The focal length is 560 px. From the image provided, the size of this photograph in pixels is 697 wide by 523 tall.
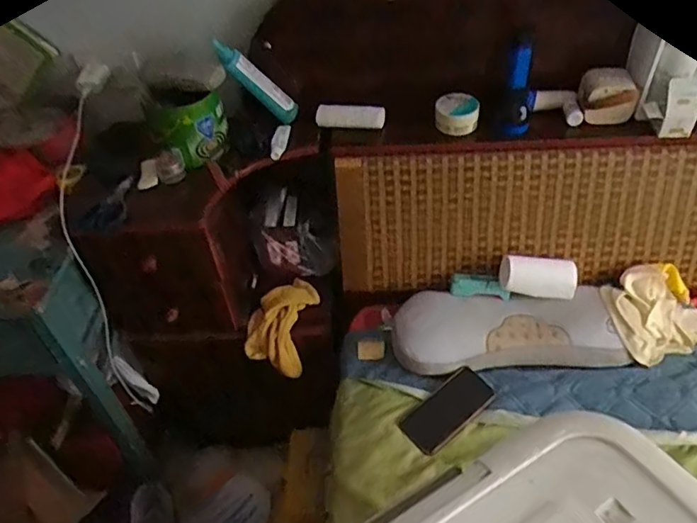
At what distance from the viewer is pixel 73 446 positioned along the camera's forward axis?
1.14 metres

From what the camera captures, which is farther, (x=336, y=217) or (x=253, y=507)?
(x=253, y=507)

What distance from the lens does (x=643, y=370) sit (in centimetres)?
99.0

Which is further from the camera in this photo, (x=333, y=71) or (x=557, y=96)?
(x=333, y=71)

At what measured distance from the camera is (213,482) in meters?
1.28

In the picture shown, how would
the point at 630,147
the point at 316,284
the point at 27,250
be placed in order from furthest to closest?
1. the point at 316,284
2. the point at 630,147
3. the point at 27,250

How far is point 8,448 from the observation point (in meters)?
1.12

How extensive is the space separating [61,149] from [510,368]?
0.92 m

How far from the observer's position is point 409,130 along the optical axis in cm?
110.7

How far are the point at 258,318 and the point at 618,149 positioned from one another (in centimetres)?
73.1

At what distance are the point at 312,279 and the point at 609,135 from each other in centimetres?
62.5

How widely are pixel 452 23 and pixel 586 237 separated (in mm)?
491

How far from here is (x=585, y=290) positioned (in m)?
1.07

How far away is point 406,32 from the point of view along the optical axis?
111.0 centimetres

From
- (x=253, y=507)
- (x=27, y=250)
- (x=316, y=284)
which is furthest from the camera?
(x=253, y=507)

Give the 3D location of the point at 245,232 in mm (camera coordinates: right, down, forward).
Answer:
(-208, -59, 1133)

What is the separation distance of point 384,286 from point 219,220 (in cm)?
35.1

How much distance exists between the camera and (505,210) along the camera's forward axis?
1072 millimetres

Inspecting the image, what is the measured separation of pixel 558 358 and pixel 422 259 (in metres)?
0.31

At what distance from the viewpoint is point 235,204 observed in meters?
1.06

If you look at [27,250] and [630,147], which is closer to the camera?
[27,250]

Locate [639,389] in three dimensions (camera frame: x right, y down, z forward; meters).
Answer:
(0.499, 0.219, 0.964)

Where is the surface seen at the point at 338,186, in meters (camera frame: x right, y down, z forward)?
(-0.019, -0.142, 1.057)
